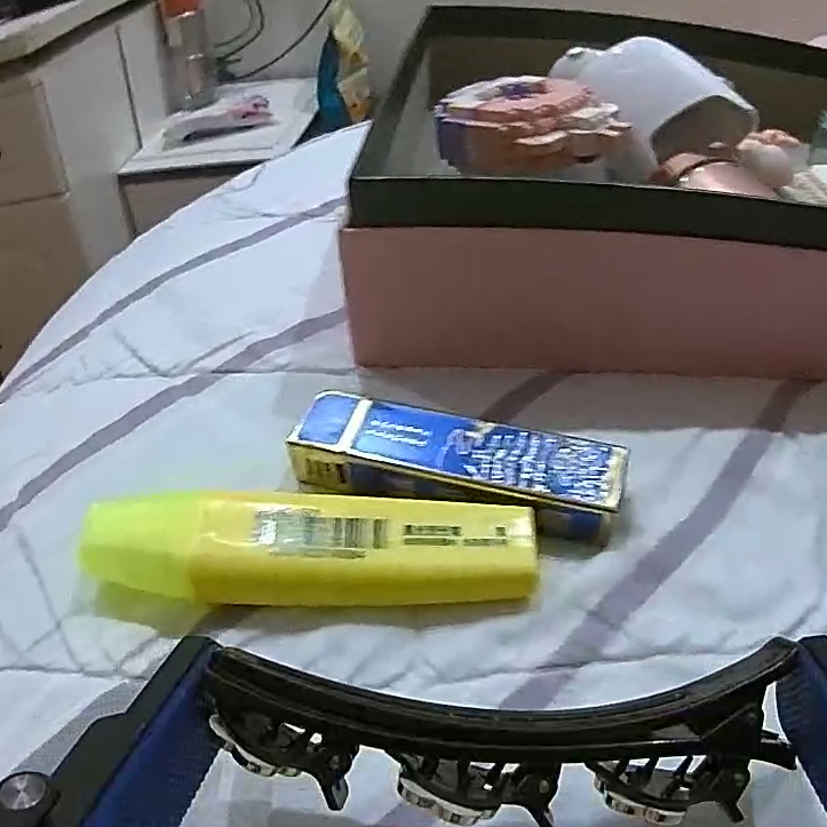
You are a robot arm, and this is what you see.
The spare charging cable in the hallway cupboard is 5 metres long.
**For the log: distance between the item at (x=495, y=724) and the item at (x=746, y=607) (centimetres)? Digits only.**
7.7

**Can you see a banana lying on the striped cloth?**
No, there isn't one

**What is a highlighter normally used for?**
It is used to mark important text with bright, see-through ink.

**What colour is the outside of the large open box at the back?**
Pink, with a black rim

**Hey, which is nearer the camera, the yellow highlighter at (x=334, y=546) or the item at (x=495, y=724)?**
item at (x=495, y=724)

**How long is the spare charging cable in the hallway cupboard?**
The spare charging cable is 5 metres long.

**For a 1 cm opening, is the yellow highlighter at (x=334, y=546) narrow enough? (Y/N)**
N

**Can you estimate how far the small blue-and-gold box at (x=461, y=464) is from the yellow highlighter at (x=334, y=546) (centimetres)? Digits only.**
3.5

